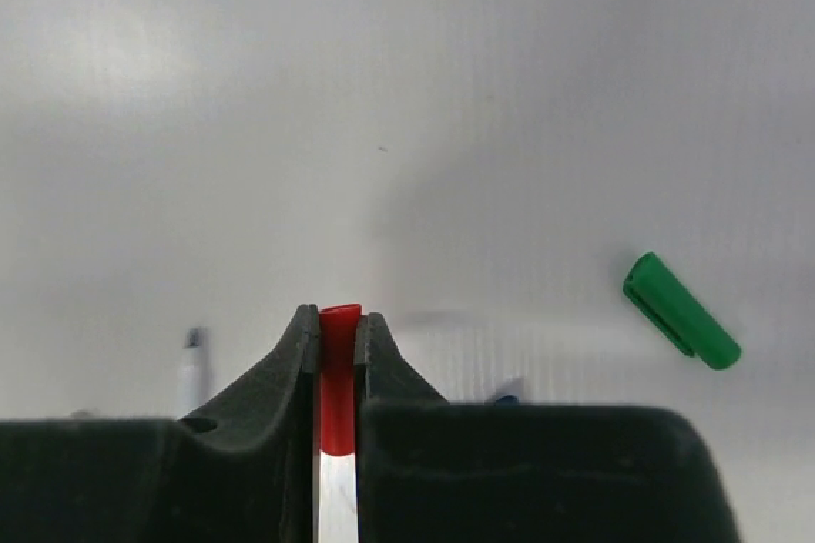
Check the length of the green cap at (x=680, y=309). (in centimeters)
about 4.2 cm
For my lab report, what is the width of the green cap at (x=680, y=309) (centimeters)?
about 1.4 cm
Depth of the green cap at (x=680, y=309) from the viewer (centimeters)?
about 16.8 cm
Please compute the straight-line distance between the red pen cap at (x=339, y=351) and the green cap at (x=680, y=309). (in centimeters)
about 10.5 cm
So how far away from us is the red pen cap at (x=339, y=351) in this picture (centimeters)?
about 14.2 cm
